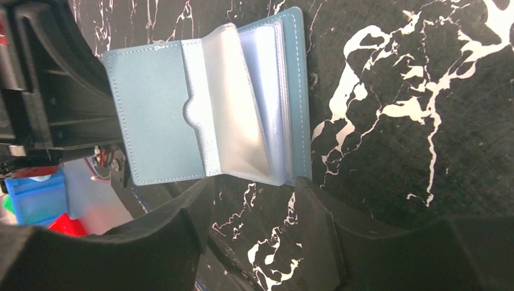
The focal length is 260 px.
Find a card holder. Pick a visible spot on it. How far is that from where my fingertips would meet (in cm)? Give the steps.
Where the fingertips would meet: at (254, 182), depth ≈ 14.9 cm
Card holder: at (208, 95), depth ≈ 18.5 cm
Forward = object depth - fingertip depth = 18.5 - 14.9 = 3.6 cm
Right of the fingertips ≈ -3.3 cm
Down from the fingertips ≈ -5.6 cm
Total distance = sqrt(forward^2 + right^2 + down^2) = sqrt(3.6^2 + (-3.3)^2 + (-5.6)^2) = 7.4 cm
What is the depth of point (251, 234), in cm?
22.3
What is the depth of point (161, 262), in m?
0.064
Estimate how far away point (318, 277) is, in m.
0.088
